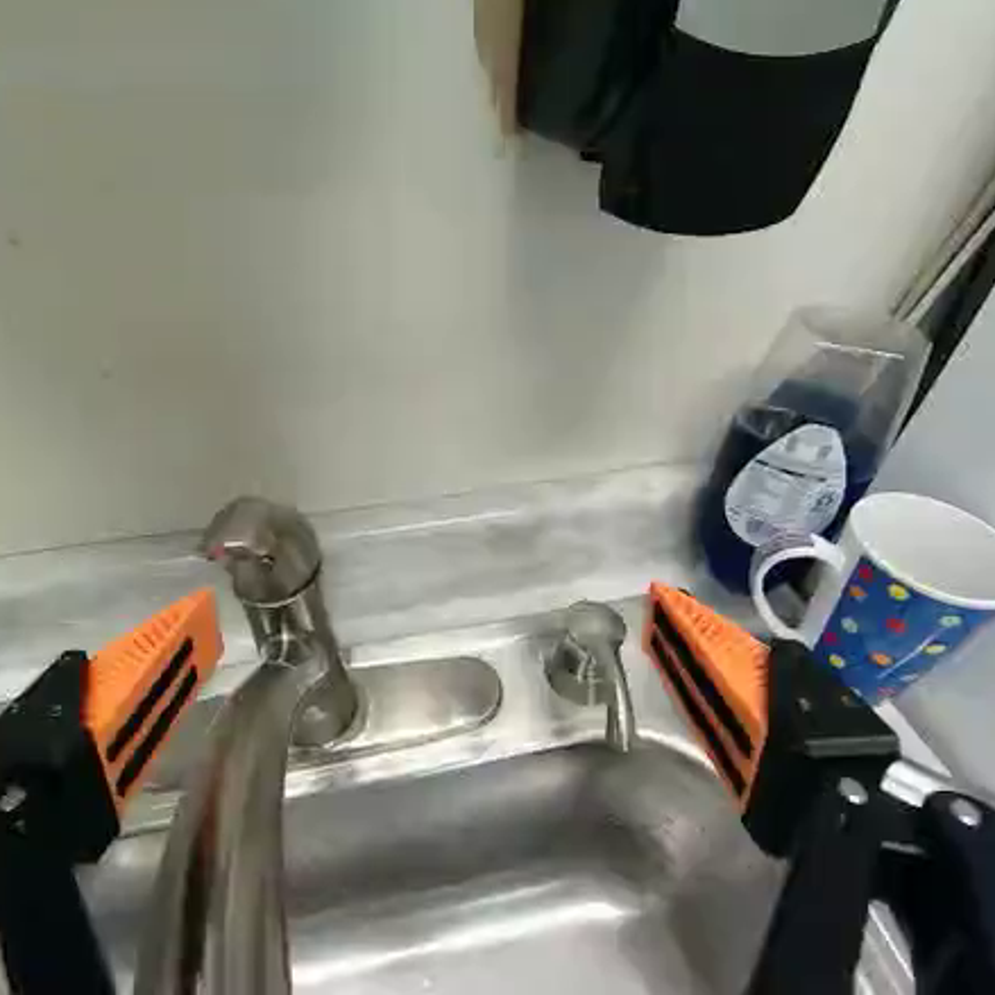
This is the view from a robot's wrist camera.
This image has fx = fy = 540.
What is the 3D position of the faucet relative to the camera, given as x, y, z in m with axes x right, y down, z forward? [-0.052, 0.114, 0.131]
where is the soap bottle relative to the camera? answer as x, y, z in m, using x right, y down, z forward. [0.234, -0.054, 0.306]
